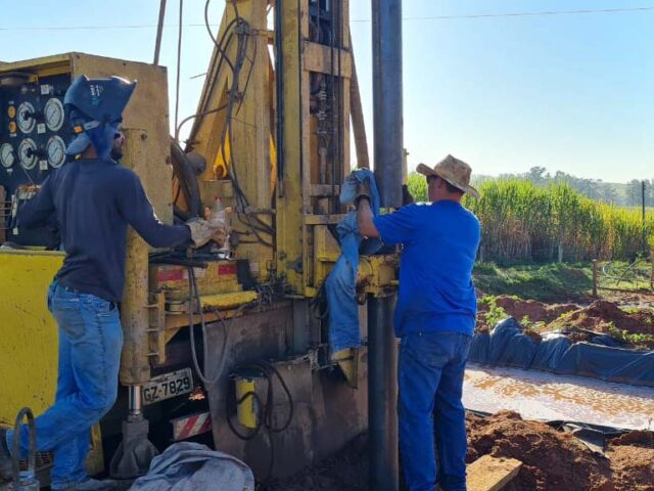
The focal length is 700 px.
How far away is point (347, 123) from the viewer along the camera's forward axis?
15.7 ft

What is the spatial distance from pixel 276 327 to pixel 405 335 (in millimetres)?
978

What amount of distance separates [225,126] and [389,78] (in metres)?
1.21

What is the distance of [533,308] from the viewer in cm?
1196

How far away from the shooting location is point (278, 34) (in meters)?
4.49

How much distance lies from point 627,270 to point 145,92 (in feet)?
54.2

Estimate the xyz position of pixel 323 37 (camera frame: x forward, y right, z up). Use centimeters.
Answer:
(466, -2, 138)

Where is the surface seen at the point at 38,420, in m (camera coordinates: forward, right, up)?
(3.39, -1.40, -0.85)

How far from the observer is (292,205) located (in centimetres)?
451

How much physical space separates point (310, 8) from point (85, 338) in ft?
8.40

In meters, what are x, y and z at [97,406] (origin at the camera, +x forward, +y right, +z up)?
(3.35, -1.10, -0.77)

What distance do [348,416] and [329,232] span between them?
1.37 m

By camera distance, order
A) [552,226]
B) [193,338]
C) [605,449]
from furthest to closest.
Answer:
[552,226] → [605,449] → [193,338]

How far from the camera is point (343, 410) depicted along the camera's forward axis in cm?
493

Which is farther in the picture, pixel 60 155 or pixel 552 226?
pixel 552 226

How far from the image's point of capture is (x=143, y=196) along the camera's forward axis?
3367 millimetres

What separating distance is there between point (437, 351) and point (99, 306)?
6.00 feet

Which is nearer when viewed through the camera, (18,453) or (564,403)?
(18,453)

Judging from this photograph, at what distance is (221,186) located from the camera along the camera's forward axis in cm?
465

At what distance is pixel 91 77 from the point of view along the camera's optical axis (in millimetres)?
3761

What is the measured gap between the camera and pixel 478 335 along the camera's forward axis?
872 cm

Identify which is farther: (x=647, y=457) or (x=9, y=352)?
(x=647, y=457)

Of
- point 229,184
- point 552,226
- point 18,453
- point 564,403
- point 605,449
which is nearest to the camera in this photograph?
point 18,453
